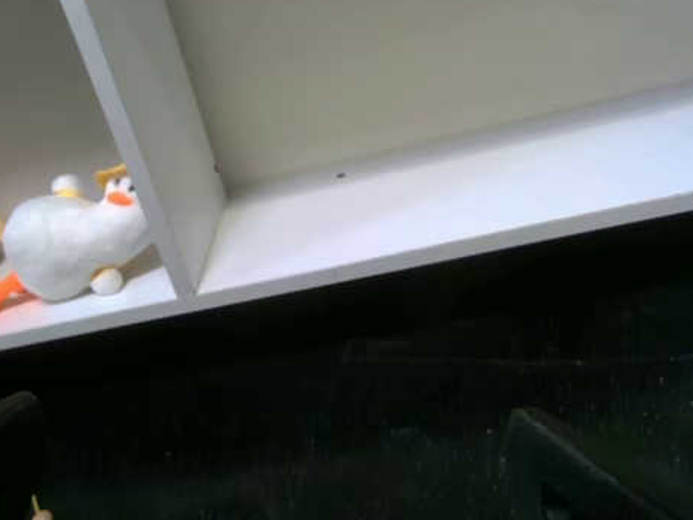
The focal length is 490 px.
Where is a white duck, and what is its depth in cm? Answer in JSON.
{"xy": [74, 236], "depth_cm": 33.5}
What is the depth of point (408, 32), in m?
0.421
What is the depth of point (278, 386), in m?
0.357
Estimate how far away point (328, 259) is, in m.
0.323
